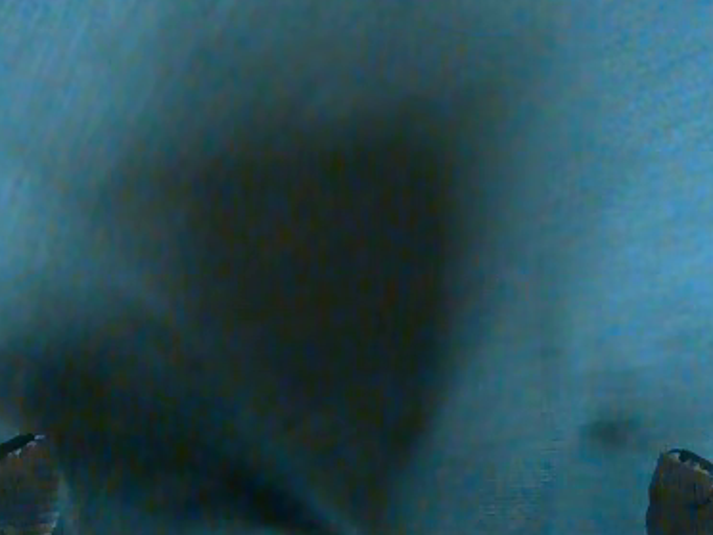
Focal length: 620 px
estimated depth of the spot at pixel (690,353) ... 11.4 cm.
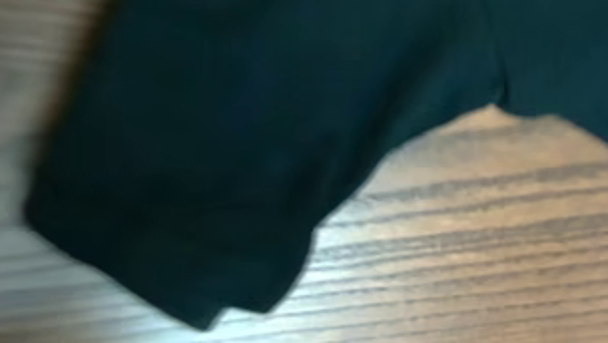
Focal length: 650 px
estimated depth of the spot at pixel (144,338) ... 20.6 cm.
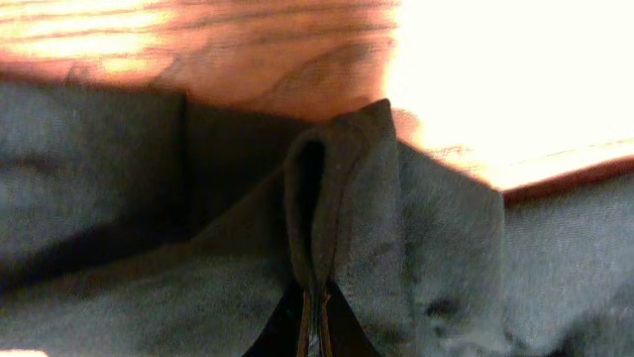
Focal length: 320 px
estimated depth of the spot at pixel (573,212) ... 9.6 cm.
